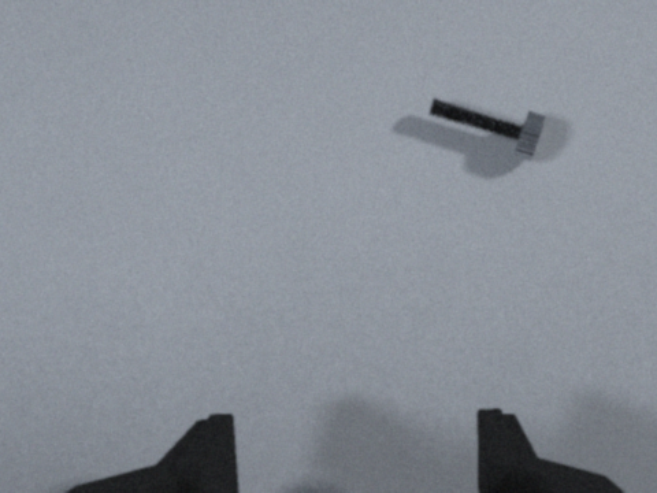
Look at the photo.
To get the tool pointing straight at the bolt, which way do I go and by how much (centimetres)?
right: 3.7, up: 7.5

Along the approach axis only, how far from the fingertips to the bolt (centimetres)? Leave out the unit.
5.9

Does reaching the point at (579, 160) mean moving the hand left or right?
right

